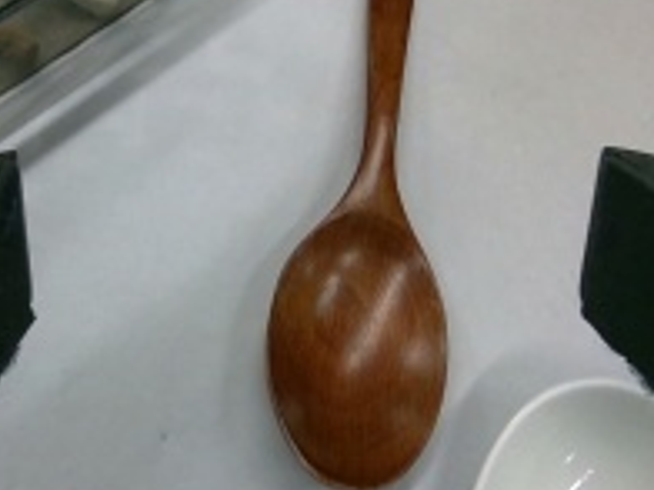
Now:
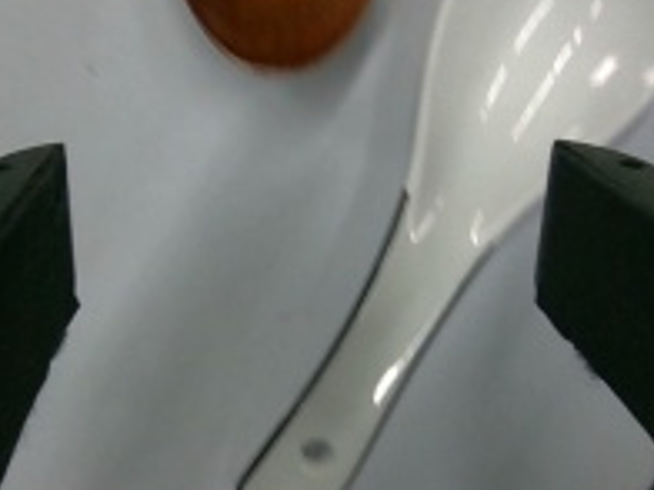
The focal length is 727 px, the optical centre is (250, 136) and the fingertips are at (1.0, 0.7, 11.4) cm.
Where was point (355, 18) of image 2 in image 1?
[415, 456]
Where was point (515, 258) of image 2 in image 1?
out of view
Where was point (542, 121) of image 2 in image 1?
out of view
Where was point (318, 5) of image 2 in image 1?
[379, 435]
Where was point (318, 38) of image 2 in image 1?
[378, 466]
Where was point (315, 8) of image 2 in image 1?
[376, 437]
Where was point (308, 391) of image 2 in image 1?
out of view
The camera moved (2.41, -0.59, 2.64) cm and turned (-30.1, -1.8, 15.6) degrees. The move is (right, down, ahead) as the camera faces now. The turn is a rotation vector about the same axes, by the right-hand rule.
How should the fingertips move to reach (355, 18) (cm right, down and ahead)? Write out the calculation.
Same point in image 1: (415, 456)
Lens distortion: small
Corrected for the turn = (415, 456) rotated by (30.1, 1.8, -15.6) degrees = (453, 5)
Disparity in x = 453 − 355 = 98 px
Pixels from centre = 453 − 250 = 203 px
Depth = (focal length × move right − pixels from centre × move ahead) ÷ disparity = (727 × 2.41 − 203 × 2.64) ÷ 98 = (1752.07 − 535.92) ÷ 98 = 1216.15 ÷ 98 = 12.4 cm
Right of the camera = (x − centre x) × depth ÷ focal length = (355 − 250) × 12.4 ÷ 727 = 1.8 cm
Down from the camera = (y − centre y) × depth ÷ focal length = (18 − 136) × 12.4 ÷ 727 = -2.0 cm
From the fingertips = (right, down, depth) − fingertips = (1.8, -2.0, 12.4) − (1.0, 0.7, 11.4) = (0.8, -2.7, 1.0) cm
Between the fingers? no
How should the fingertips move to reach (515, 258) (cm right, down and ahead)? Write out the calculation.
Same point in image 1: out of view, so can't triangulate
Depth ≈ 14.1 cm
Right of the camera = (x − centre x) × depth ÷ focal length = (515 − 250) × 14.1 ÷ 727 = 5.1 cm
Down from the camera = (y − centre y) × depth ÷ focal length = (258 − 136) × 14.1 ÷ 727 = 2.4 cm
From the fingertips = (right, down, depth) − fingertips = (5.1, 2.4, 14.1) − (1.0, 0.7, 11.4) = (4.1, 1.7, 2.7) cm
Between the fingers? no
